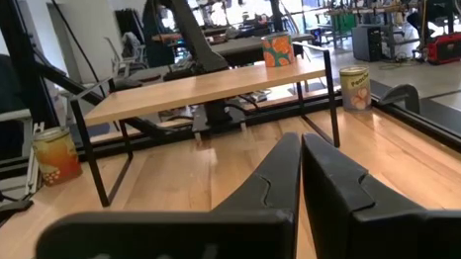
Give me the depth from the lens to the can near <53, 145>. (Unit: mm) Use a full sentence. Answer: Along the camera's viewing axis, the can near <53, 145> is 605 millimetres out.
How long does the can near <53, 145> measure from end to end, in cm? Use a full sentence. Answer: The physical length of the can near <53, 145> comes to roughly 10.6 centimetres.
